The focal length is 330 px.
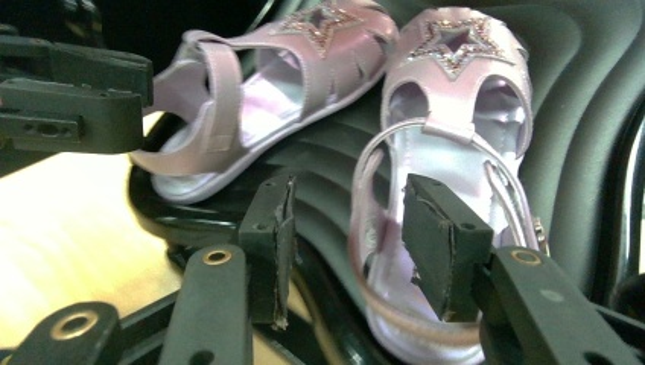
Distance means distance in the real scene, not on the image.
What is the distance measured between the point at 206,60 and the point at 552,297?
0.162 meters

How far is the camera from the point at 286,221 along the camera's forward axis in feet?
0.283

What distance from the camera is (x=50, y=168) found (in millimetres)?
397

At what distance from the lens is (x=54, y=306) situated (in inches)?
10.26

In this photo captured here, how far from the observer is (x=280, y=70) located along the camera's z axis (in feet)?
0.692

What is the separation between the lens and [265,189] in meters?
0.096

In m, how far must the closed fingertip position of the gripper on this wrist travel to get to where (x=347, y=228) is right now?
0.061

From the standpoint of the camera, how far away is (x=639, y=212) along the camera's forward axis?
0.140 m

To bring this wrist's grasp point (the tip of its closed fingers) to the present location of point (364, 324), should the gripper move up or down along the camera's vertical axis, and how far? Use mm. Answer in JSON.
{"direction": "down", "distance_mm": 53}

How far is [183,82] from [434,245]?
16.6cm

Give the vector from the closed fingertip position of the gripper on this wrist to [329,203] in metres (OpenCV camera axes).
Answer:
(-0.004, 0.003, 0.069)

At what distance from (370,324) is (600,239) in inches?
4.11

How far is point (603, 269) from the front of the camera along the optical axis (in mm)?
134

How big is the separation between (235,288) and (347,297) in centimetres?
9.8

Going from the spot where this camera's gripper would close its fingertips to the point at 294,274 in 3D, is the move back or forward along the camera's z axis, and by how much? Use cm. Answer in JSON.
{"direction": "forward", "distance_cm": 5.0}

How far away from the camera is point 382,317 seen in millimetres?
112

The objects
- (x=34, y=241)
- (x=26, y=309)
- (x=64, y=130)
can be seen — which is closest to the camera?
(x=64, y=130)

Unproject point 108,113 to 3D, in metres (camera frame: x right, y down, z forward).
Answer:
(-0.076, -0.025, 0.117)

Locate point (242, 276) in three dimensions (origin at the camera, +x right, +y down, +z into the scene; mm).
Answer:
(-15, 18, 64)

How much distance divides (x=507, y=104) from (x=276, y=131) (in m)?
0.122

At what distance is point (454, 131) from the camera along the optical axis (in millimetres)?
101

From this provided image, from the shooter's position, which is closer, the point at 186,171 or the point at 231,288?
the point at 231,288

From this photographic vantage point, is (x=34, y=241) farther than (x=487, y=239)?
Yes

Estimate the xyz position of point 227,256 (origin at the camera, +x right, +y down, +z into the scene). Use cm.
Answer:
(-2.0, 1.6, 7.0)

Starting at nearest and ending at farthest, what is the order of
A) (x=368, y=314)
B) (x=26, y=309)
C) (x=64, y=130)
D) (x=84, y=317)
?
(x=84, y=317)
(x=64, y=130)
(x=368, y=314)
(x=26, y=309)

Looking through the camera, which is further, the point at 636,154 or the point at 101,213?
the point at 101,213

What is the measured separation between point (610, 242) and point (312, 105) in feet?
0.506
